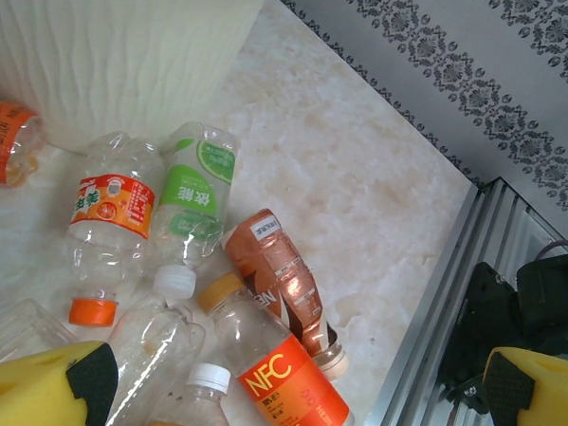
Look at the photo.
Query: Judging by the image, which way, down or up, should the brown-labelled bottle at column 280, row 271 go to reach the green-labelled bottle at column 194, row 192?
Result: up
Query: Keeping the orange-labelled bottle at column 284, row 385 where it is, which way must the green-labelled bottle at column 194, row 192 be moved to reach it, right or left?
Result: right
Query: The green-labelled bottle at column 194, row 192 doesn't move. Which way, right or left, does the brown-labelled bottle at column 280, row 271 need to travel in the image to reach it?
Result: left
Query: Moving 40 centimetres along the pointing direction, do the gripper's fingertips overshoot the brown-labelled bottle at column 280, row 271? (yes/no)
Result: yes
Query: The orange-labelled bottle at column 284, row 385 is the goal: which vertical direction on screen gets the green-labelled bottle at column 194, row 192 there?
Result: down
